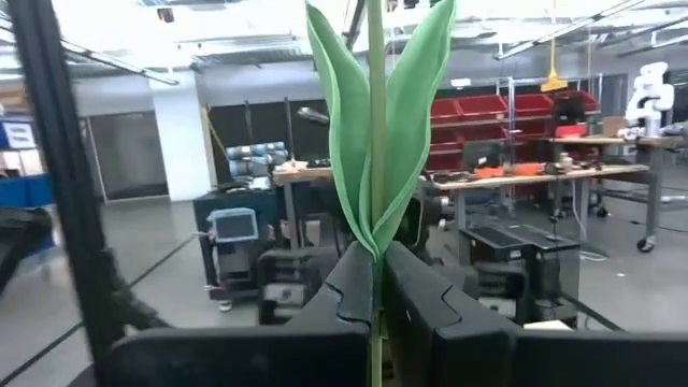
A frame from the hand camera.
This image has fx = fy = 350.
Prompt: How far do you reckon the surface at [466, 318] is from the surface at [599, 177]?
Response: 3.51m

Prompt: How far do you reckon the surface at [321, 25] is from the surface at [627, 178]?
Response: 3.75m

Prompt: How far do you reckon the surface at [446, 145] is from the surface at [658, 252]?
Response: 2.10m

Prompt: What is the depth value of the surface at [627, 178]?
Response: 2.96m

